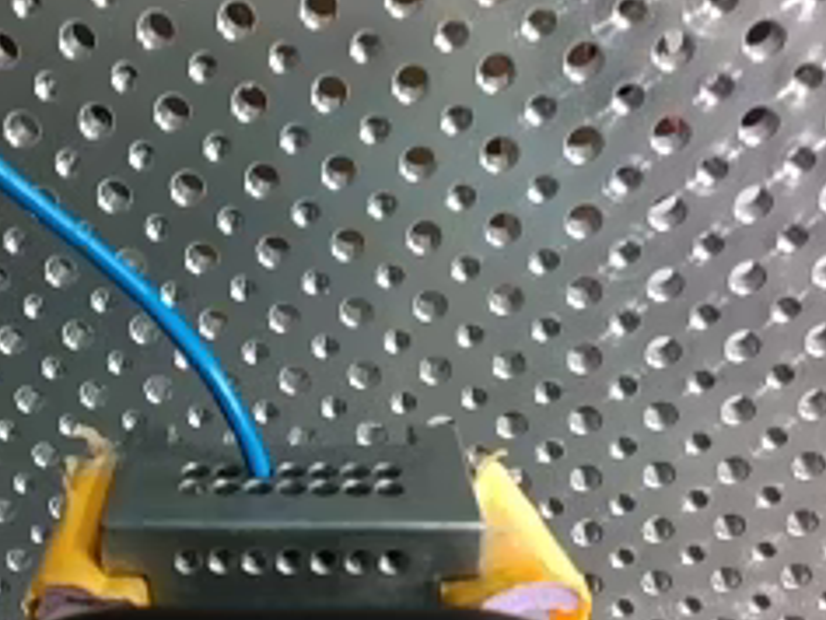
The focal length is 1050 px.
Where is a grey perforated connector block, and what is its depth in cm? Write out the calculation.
Pixel: (337, 534)
Endpoints: (105, 525), (480, 515)
Span in pixels = sqrt((480 - 105)^2 + (525 - 515)^2) = 375 px
Real span: about 4.3 cm
Distance from the camera = focal length * real span / span in pixels = 1050 * 4.3 / 375 = 12.0 cm
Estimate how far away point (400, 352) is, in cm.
29.4
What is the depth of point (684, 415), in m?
0.294
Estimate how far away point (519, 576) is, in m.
0.119
